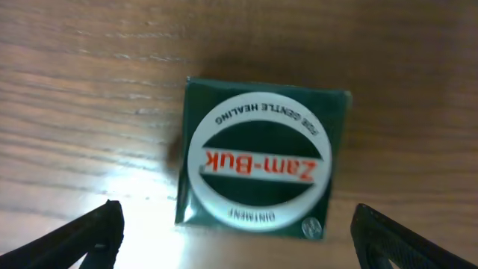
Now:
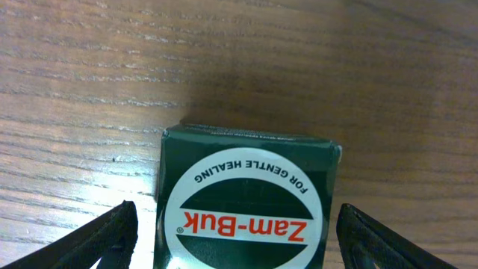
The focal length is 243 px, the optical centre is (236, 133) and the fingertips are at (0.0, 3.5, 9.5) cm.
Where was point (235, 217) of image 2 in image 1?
[251, 156]
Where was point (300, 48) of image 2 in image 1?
[313, 8]
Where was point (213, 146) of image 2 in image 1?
[232, 91]
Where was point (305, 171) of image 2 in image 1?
[316, 115]
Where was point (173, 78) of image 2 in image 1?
[192, 35]
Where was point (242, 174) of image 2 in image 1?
[258, 116]
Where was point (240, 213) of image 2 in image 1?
[256, 152]
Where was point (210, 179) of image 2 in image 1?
[229, 121]
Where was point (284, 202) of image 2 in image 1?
[296, 143]
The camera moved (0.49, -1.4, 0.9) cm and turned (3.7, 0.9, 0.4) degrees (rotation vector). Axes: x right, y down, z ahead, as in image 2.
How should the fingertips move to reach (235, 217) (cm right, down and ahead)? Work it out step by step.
In image 1: (251, 156)
Lens distortion: small
Without the rotation = (251, 156) rotated by (-3.7, -0.9, -0.4) degrees = (247, 172)
Parallax in y = 172 - 217 = -45 px
Pixels from centre = 172 - 133 = 39 px
Depth = (focal length · move down - pixels from centre · move ahead) / parallax = (243 · (-1.4) - 39 · 0.9) / (-45) = (-340.2 - 35.1) / (-45) = -375.3 / (-45) = 8.3 cm
Right of the camera = (x - centre x) · depth / focal length = (235 - 236) · 8.3 / 243 = 0.0 cm
Down from the camera = (y - centre y) · depth / focal length = (217 - 133) · 8.3 / 243 = 2.9 cm
Offset = (right, down, depth) - fingertips = (0.0, 2.9, 8.3) - (0.0, 3.5, 9.5) = (0.0, -0.6, -1.2) cm
Would the fingertips close on that exact spot? maybe
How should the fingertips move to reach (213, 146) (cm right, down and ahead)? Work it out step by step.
In image 1: (232, 91)
Lens distortion: small
Without the rotation = (232, 91) rotated by (-3.7, -0.9, -0.4) degrees = (228, 107)
Parallax in y = 107 - 146 = -39 px
Pixels from centre = 107 - 133 = -26 px
Depth = (focal length · move down - pixels from centre · move ahead) / parallax = (243 · (-1.4) - (-26) · 0.9) / (-39) = (-340.2 - (-23.4)) / (-39) = -316.8 / (-39) = 8.1 cm
Right of the camera = (x - centre x) · depth / focal length = (213 - 236) · 8.1 / 243 = -0.8 cm
Down from the camera = (y - centre y) · depth / focal length = (146 - 133) · 8.1 / 243 = 0.4 cm
Offset = (right, down, depth) - fingertips = (-0.8, 0.4, 8.1) - (0.0, 3.5, 9.5) = (-0.8, -3.1, -1.4) cm
Would the fingertips close on that exact spot? no
